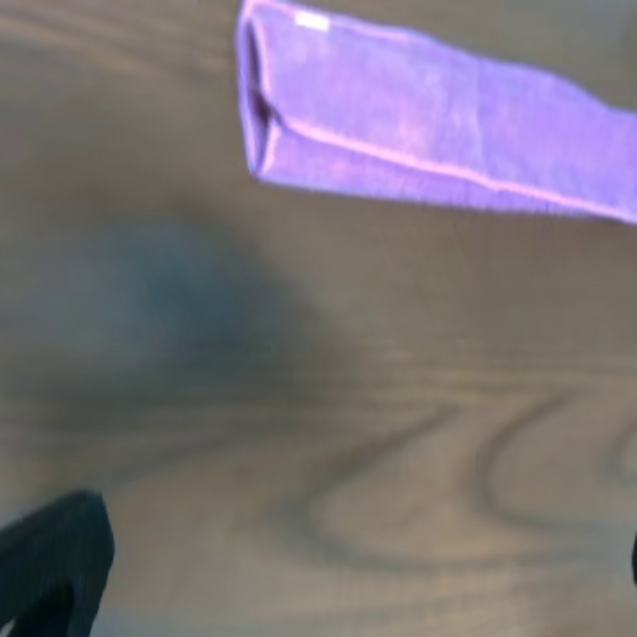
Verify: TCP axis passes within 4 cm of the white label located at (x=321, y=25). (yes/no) No
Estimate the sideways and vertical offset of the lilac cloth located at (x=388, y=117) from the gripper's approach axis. It's 1.1 cm to the right and 3.7 cm up.
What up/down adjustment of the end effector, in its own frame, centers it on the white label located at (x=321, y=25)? The TCP, moving up or down in the tool frame to center on the white label located at (x=321, y=25), needs to go 7.8 cm up.
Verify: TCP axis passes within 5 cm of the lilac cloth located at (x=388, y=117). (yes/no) Yes
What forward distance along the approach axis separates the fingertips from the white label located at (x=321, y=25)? Something like 25.0 cm.
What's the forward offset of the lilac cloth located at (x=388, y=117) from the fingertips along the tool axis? The lilac cloth located at (x=388, y=117): 22.9 cm.
